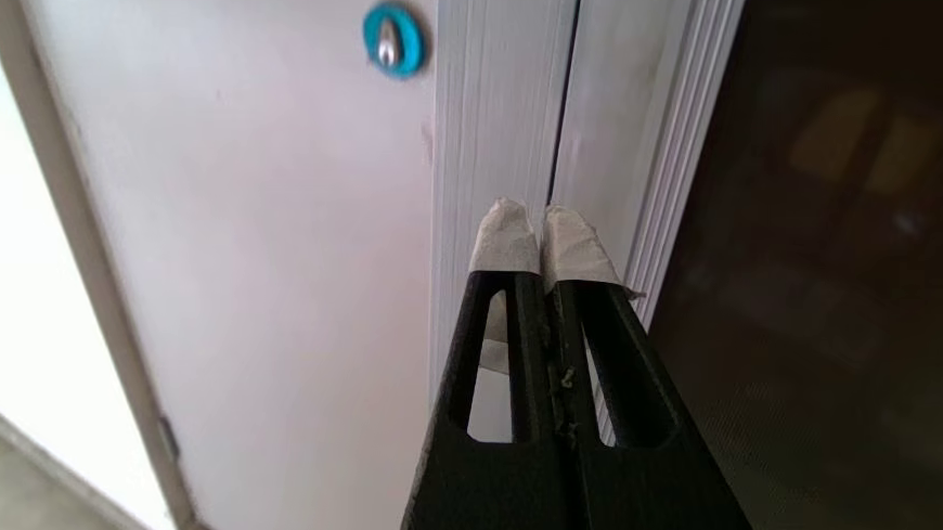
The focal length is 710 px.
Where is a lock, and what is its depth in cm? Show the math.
Position in the image: (394, 39)
Edge pixels: (384, 1), (403, 78)
Size in the image = √((403 − 384)² + (78 − 1)²) = 79 px
True size ≈ 4.9 cm
Depth = focal length × true size / size in the image = 710 × 4.9 / 79 = 44.0 cm
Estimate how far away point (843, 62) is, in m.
0.268
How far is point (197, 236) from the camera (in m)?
0.744
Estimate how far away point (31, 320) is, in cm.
109.4
